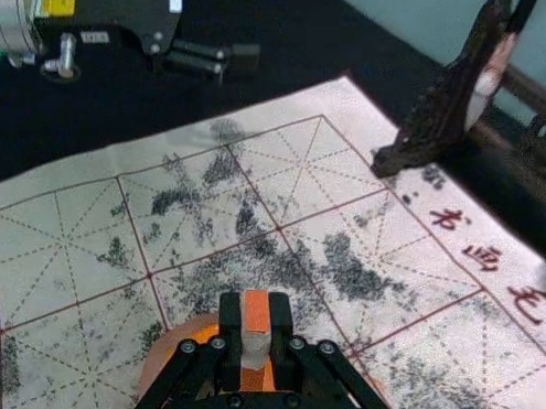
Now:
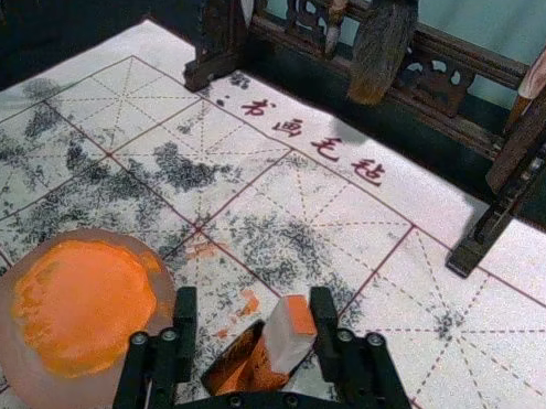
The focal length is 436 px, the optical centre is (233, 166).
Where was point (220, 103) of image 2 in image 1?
[406, 199]
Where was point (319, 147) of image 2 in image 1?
[517, 297]
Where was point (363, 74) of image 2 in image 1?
out of view
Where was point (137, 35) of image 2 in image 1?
[331, 93]
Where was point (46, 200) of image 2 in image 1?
[210, 261]
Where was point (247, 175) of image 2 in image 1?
[422, 305]
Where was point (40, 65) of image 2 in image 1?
[229, 104]
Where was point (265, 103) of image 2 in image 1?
[459, 215]
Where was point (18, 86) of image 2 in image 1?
[207, 122]
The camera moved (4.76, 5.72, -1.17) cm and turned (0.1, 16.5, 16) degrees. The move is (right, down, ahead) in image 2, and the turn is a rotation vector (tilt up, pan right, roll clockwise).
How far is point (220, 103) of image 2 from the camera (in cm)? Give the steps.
In image 1: (406, 199)
Lens distortion: small
Corrected for the turn = (406, 199) rotated by (-0.1, -16.5, -16) degrees = (276, 169)
Parallax in y = 169 - 103 = 66 px
Pixels from centre = 169 - 166 = 3 px
Depth = (focal length * move down - pixels from centre * move ahead) / parallax = (436 * 5.72 - 3 * (-1.17)) / 66 = (2493.92 - (-3.51)) / 66 = 2497.43 / 66 = 37.8 cm
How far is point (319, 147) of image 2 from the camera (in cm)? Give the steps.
In image 1: (517, 297)
Lens distortion: small
Corrected for the turn = (517, 297) rotated by (-0.1, -16.5, -16) degrees = (385, 224)
Parallax in y = 224 - 147 = 77 px
Pixels from centre = 224 - 166 = 58 px
Depth = (focal length * move down - pixels from centre * move ahead) / parallax = (436 * 5.72 - 58 * (-1.17)) / 77 = (2493.92 - (-67.86)) / 77 = 2561.78 / 77 = 33.3 cm
